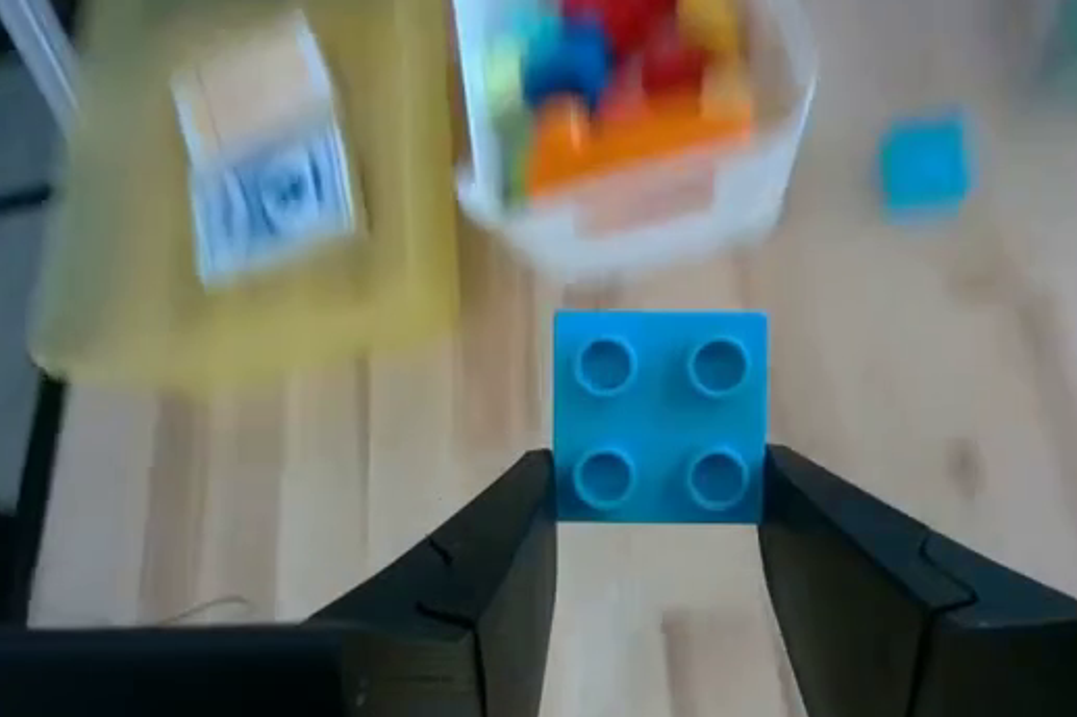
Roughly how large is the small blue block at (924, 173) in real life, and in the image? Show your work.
True size ≈ 4.1 cm
Opposite edges: (919, 118), (929, 214)
Apparent size = √((929 - 919)² + (214 - 118)²) = 97 px
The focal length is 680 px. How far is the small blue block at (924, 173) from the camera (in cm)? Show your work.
Distance from the camera = focal length × true size / apparent size = 680 × 4.1 / 97 = 28.7 cm
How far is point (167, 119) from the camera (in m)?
0.394
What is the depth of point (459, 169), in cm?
36.1
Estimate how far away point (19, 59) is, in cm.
47.7
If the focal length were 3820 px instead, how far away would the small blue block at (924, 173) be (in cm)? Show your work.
Distance from the camera = focal length × true size / apparent size = 3820 × 4.1 / 97 = 161.5 cm
